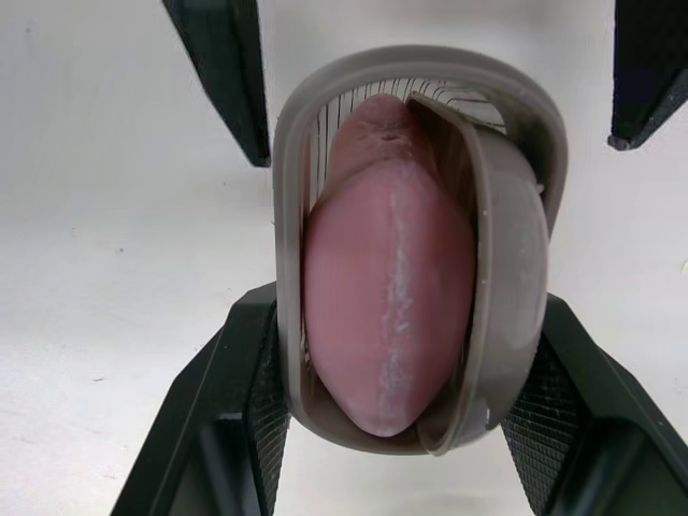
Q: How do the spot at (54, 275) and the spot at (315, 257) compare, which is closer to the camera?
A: The spot at (315, 257), by the look of it.
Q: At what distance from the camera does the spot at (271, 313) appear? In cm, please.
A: Somewhere near 6.9 cm.
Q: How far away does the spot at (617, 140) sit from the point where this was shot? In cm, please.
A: Its depth is about 7.5 cm.
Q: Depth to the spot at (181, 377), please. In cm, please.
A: Approximately 6.2 cm.
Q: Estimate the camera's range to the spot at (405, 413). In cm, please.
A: Depth: 6.1 cm.
